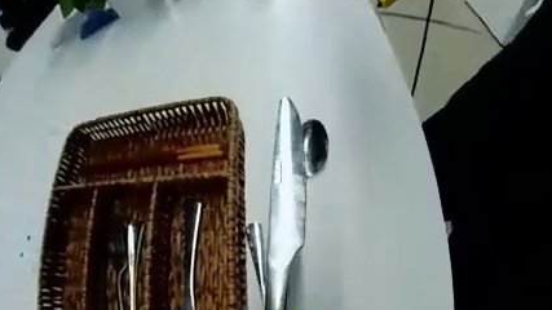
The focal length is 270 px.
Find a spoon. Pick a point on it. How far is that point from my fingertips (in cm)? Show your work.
Where the fingertips would meet: at (270, 290), depth ≈ 12.4 cm
Spoon: at (314, 134), depth ≈ 29.7 cm
Forward = object depth - fingertip depth = 29.7 - 12.4 = 17.3 cm
Right of the fingertips ≈ 4.5 cm
Down from the fingertips ≈ -10.6 cm
Distance = sqrt(forward^2 + right^2 + down^2) = sqrt(17.3^2 + 4.5^2 + (-10.6)^2) = 20.8 cm
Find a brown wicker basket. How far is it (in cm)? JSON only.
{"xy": [122, 171], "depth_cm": 31.7}
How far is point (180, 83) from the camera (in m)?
0.38
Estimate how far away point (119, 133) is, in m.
0.33
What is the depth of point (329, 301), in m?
0.25
